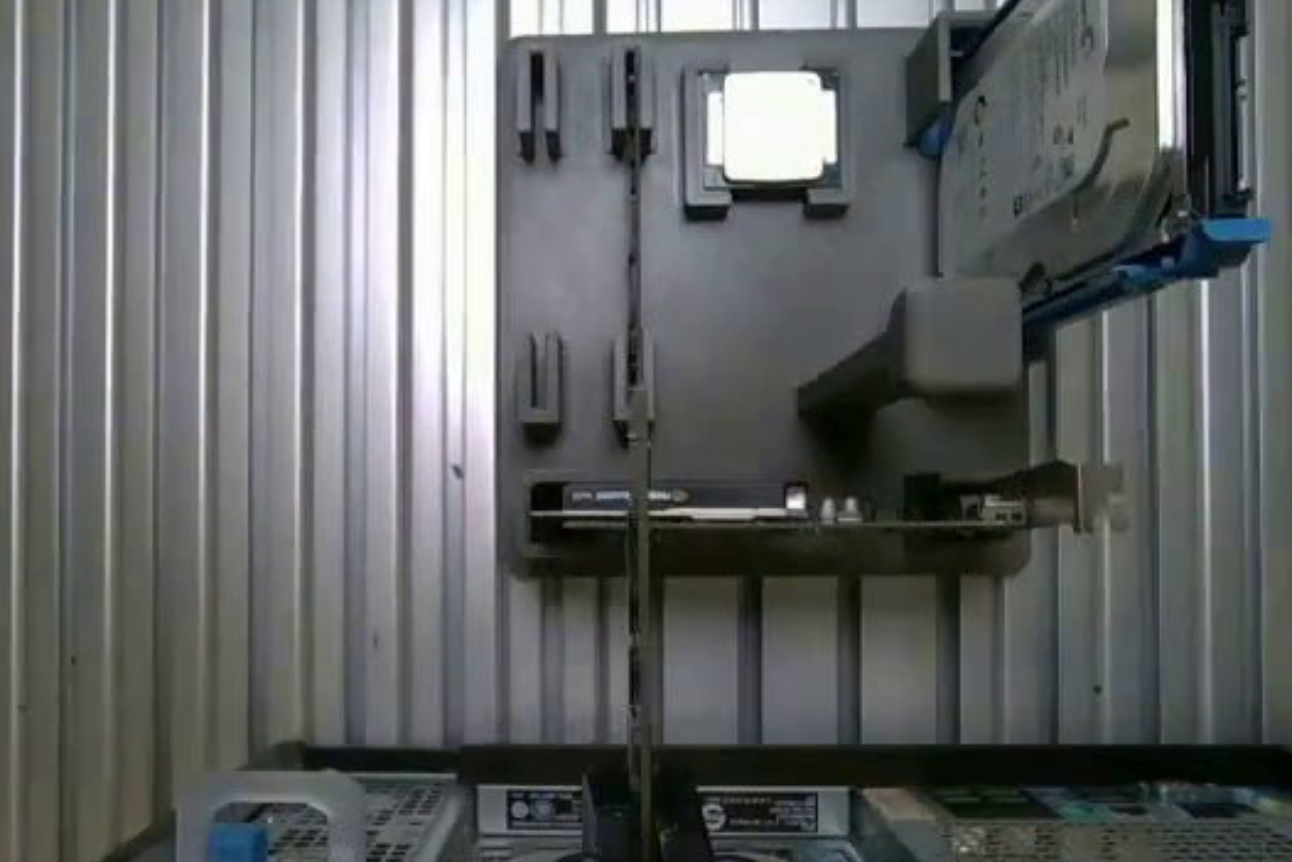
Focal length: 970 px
For the square silver processor at (772, 121), the width is 5.0 centimetres.
